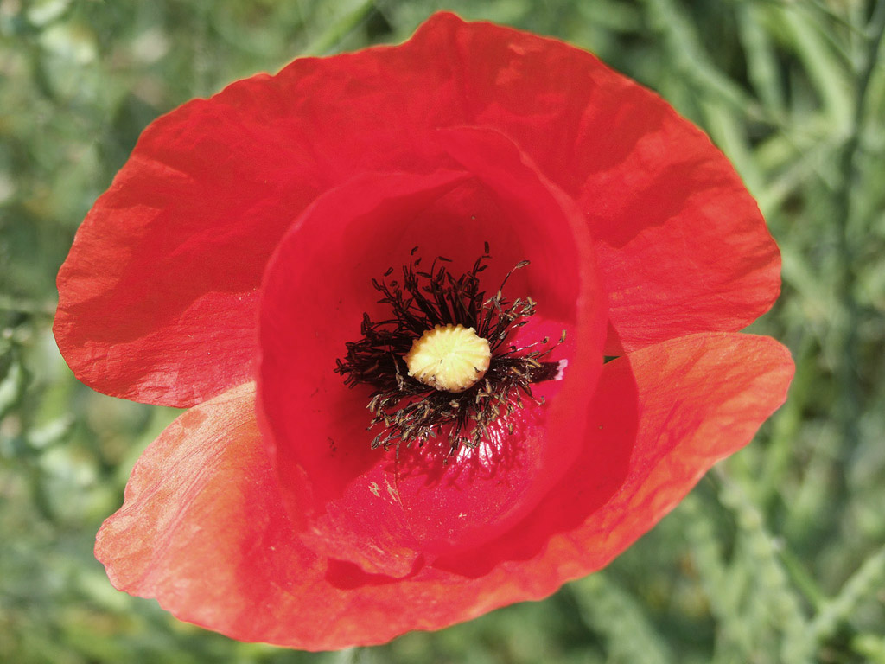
The estimated width of the dark stamen cluster is 22mm.
The width of the magenta inner petal at (x=333, y=314) is 45mm.
The span of the large red petal at (x=378, y=119) along its longest direction is 61mm.
